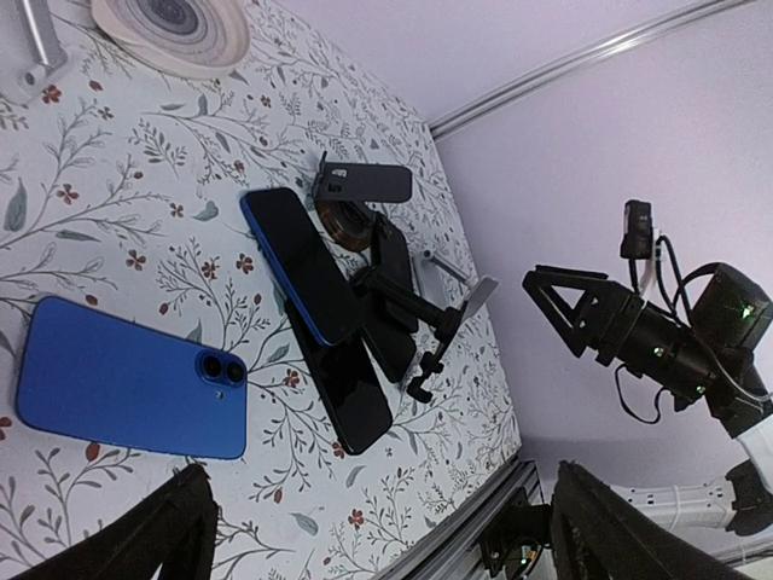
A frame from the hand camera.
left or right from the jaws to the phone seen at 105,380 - left
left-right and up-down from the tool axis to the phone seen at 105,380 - left 150 millimetres; down 39 millimetres
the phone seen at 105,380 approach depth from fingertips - 81 millimetres
